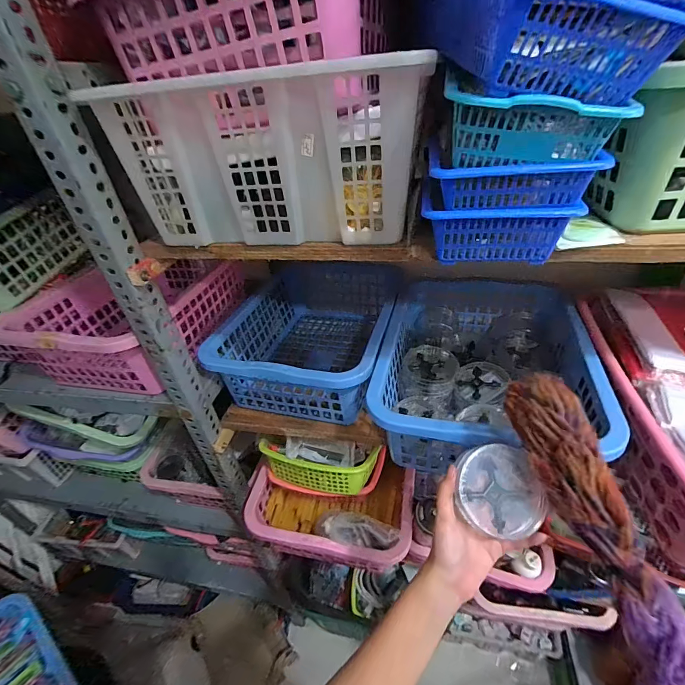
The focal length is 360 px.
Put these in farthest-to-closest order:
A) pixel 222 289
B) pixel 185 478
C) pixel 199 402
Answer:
pixel 185 478
pixel 222 289
pixel 199 402

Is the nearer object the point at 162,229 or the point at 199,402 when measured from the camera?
the point at 162,229

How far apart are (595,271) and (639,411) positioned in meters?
0.36

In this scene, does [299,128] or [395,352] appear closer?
[299,128]

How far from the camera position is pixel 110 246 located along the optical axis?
43.1 cm

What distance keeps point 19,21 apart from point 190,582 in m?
1.54

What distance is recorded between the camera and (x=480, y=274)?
78.5 cm

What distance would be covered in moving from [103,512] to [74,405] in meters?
0.62

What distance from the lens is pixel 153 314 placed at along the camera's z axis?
50.5 centimetres

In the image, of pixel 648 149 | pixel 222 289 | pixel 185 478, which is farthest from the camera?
pixel 185 478

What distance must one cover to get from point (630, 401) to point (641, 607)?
0.815 ft

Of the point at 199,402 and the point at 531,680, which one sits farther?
the point at 531,680

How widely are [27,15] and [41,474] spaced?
1175 mm

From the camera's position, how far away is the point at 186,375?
0.59 m

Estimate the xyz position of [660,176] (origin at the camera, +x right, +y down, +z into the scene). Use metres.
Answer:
(0.285, -0.149, 0.326)

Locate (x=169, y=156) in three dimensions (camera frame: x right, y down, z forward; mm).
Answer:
(-182, -195, 383)

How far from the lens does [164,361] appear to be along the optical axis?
21.24 inches

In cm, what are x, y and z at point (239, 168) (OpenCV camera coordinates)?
(-10.7, -18.1, 37.8)

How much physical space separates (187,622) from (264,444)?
1.06 metres

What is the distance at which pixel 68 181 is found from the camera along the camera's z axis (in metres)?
0.40

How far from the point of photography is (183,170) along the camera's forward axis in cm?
39.1

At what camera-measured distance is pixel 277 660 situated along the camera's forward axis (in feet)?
3.64

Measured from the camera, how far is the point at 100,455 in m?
0.96
